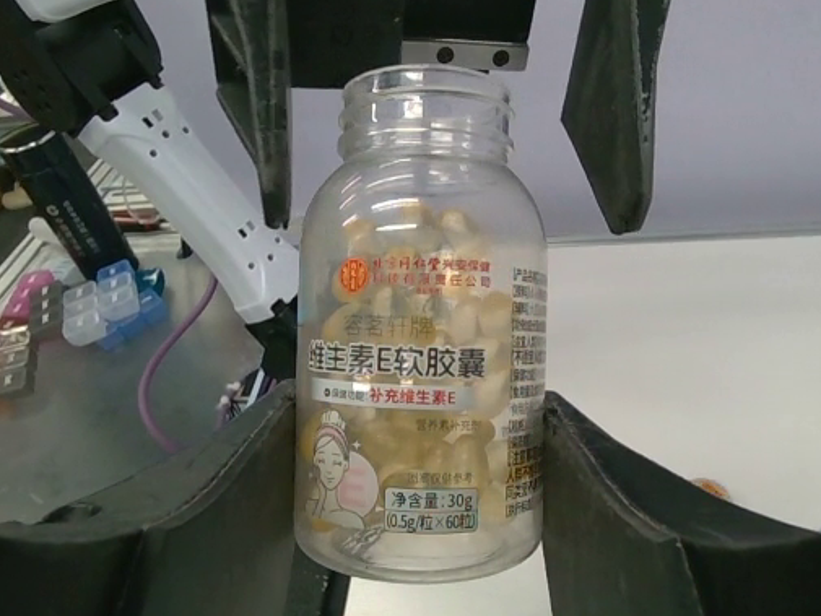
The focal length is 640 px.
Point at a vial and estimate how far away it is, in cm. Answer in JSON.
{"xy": [423, 283], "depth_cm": 10.9}
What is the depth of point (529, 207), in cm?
12.5
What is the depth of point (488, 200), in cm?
11.6
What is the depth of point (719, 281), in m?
0.68
